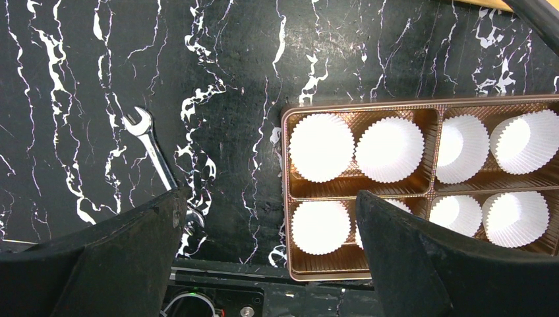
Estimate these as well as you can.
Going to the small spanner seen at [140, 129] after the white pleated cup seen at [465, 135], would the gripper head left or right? Left.
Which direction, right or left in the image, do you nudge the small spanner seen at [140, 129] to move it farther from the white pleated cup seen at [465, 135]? Left.
